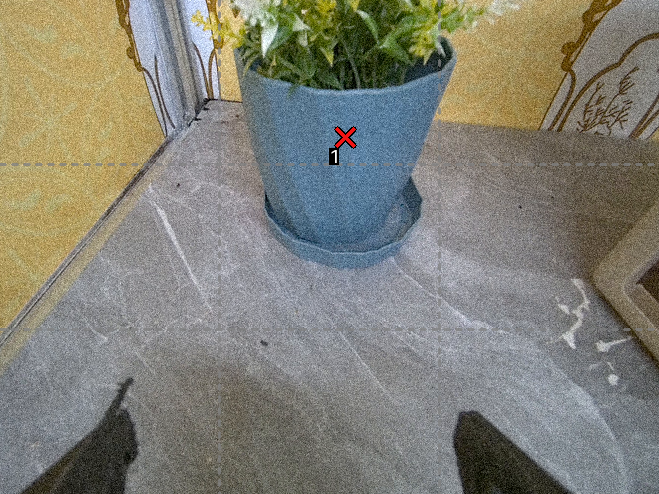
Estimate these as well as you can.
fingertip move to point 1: right 3.0 centimeters, up 5.7 centimeters, forward 11.8 centimeters
